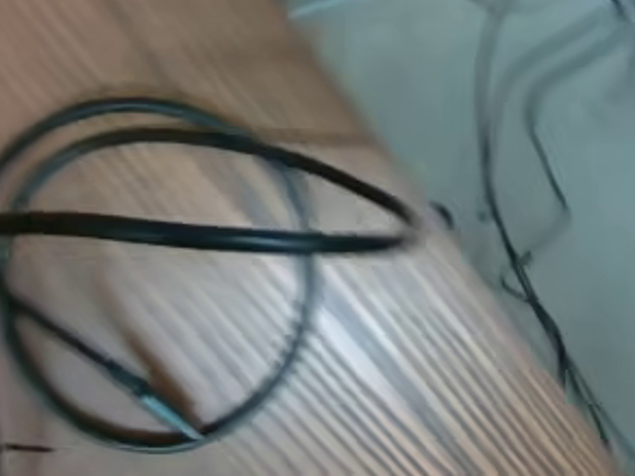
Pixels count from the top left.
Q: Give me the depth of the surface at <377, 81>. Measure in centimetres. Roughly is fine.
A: It's roughly 101 cm from the lens.
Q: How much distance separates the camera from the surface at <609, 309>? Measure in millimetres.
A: Roughly 1044 mm from the viewpoint.
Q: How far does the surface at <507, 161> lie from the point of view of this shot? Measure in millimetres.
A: 1024 mm.
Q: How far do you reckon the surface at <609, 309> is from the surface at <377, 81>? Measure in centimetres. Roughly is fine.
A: Looks like 49 cm.
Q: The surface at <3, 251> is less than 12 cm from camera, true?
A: No.
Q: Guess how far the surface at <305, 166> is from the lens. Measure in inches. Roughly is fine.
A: Estimated at 10 in.
